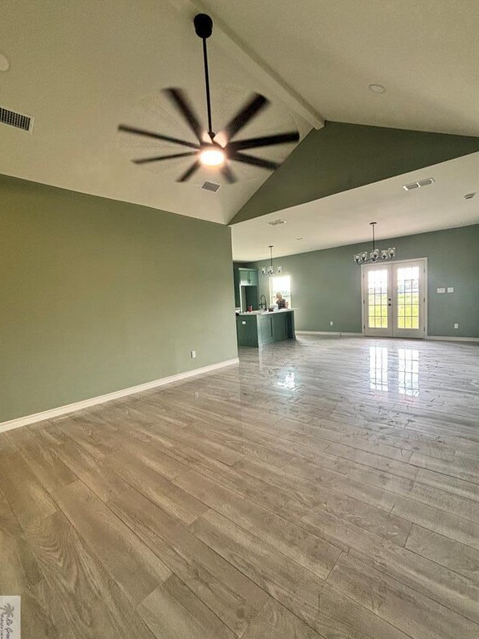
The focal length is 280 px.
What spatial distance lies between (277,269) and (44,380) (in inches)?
312

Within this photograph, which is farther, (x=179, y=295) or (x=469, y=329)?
(x=469, y=329)

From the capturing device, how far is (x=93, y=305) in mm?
3888

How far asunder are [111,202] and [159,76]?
5.97 ft

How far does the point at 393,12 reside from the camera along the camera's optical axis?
1.75m

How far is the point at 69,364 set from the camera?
367 centimetres

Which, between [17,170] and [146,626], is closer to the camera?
[146,626]

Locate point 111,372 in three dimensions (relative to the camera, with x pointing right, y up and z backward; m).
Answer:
(-1.83, -0.76, -4.04)

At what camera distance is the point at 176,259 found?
4888 mm

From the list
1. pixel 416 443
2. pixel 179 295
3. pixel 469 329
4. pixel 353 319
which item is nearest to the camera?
pixel 416 443

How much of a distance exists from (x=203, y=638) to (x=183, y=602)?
0.17 meters

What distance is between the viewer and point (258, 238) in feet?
22.9

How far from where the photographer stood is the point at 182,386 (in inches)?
175

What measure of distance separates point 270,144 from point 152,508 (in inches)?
128

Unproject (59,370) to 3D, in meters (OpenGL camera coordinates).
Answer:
(-2.27, -0.65, -3.58)

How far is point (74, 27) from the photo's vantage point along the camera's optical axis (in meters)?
2.24

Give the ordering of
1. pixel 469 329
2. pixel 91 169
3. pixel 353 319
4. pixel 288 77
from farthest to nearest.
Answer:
pixel 353 319 → pixel 469 329 → pixel 91 169 → pixel 288 77

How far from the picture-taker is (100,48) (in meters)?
2.40

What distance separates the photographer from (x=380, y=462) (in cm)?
207

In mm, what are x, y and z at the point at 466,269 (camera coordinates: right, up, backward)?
(5462, 1207, -6548)

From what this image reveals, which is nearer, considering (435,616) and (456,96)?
(435,616)

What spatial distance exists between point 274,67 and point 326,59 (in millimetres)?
585

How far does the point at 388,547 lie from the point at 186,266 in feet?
14.9
